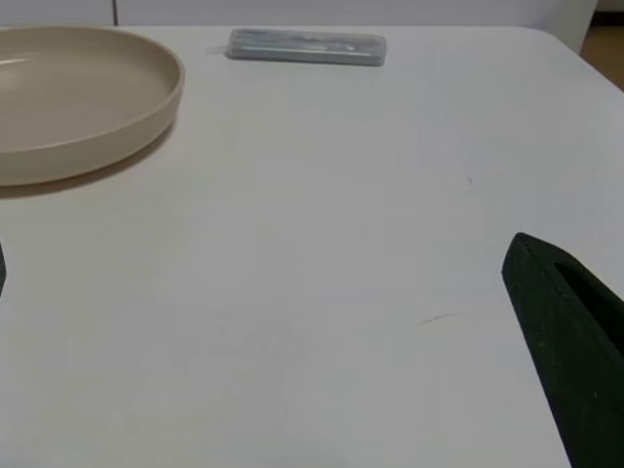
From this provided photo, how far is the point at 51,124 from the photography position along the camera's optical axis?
1.375 feet

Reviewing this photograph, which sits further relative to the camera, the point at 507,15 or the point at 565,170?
the point at 507,15

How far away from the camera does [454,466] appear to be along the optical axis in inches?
9.21

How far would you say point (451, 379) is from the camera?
0.271m

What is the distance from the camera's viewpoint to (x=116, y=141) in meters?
0.363

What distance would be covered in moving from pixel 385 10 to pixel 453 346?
42.4 centimetres

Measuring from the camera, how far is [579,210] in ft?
1.287

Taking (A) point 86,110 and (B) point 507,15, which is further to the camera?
(B) point 507,15

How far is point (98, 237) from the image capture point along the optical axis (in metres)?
0.327

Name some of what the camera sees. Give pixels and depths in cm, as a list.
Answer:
- plate [18,102]: 44.4 cm

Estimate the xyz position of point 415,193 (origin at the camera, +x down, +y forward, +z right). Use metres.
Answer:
(-0.022, 0.393, 0.056)

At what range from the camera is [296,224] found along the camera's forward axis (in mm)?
353

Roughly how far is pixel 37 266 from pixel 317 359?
14.2cm

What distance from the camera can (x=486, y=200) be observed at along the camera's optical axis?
393 millimetres

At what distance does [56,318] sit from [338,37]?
1.253ft

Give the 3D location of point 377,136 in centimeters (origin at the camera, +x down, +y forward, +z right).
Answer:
(-6.2, 44.9, 4.0)

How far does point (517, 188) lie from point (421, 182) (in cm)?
5.4

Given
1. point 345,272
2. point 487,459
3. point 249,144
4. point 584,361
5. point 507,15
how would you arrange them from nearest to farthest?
point 584,361
point 487,459
point 345,272
point 249,144
point 507,15
